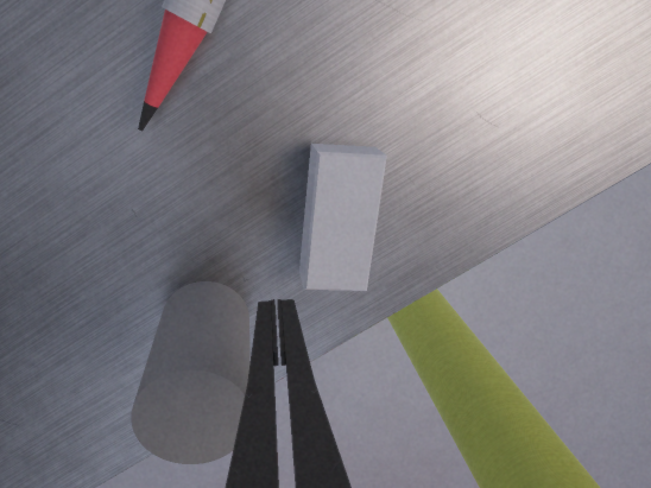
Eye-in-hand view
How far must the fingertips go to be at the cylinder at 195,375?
3.3 centimetres

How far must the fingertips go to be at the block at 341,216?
3.8 centimetres

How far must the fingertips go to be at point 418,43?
10.3 centimetres

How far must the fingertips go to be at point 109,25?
10.8 centimetres

